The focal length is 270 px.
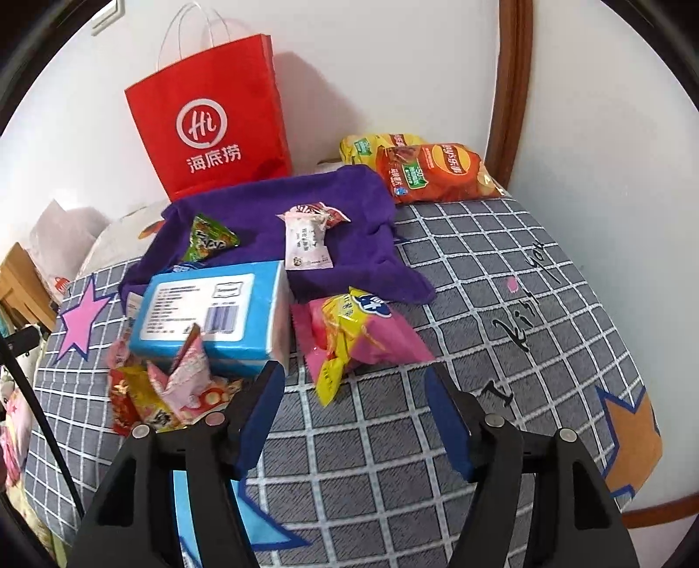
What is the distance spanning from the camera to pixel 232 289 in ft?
0.689

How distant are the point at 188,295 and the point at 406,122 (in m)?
0.514

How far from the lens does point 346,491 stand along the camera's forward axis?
0.159m

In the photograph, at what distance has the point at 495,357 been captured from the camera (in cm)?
22.0

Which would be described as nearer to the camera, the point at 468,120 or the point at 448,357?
the point at 448,357

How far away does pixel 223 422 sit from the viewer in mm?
70

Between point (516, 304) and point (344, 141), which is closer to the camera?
point (516, 304)

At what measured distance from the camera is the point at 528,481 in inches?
5.69

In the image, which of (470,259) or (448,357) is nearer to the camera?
(448,357)

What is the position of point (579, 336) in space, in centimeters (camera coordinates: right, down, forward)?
(25.2, 4.4, 22.1)

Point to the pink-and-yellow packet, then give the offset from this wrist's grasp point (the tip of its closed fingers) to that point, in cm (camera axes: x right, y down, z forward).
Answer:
(358, 337), offset (0.2, -0.9, 5.4)

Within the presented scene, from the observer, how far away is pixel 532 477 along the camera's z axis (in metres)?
0.146

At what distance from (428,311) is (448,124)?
18.63 inches

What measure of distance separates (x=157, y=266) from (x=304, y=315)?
9.62 inches

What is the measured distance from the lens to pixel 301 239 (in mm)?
283

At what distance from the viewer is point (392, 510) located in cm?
14.8

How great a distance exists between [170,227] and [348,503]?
0.427m

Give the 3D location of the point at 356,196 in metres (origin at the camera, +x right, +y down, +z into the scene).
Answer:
(0.002, -0.142, 0.362)
